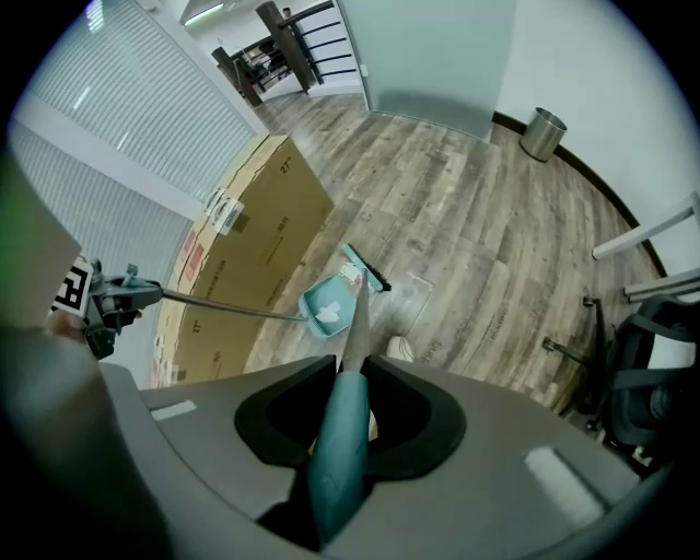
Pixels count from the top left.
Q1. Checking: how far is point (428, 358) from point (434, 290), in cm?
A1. 28.2

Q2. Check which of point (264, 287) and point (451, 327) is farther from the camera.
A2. point (264, 287)

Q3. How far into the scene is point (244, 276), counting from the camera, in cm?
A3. 57.6

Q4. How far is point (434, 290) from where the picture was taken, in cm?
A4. 64.5

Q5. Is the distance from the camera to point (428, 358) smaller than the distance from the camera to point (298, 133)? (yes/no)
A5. yes

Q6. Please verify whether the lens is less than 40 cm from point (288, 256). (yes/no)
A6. no

